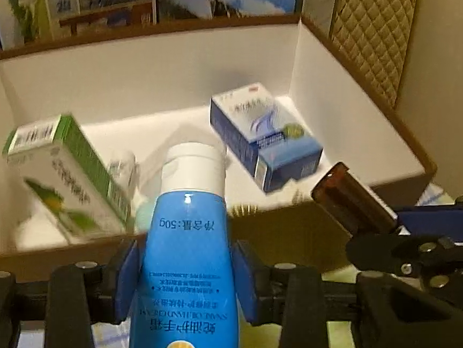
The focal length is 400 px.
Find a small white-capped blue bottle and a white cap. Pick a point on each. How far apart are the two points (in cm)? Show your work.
Small white-capped blue bottle: at (184, 314), depth ≈ 13.3 cm
White cap: at (192, 166), depth ≈ 16.1 cm
Offset in the image plane ≈ 5.2 cm
Depth offset = 16.1 − 13.3 = 2.8 cm
Straight-line distance = √(offset in the image plane² + depth offset²) = √(5.2² + 2.8²) = 5.9 cm
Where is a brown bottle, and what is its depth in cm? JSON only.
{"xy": [353, 205], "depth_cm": 18.0}
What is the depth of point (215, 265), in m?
0.143
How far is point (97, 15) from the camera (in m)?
0.429
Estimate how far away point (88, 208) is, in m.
0.315
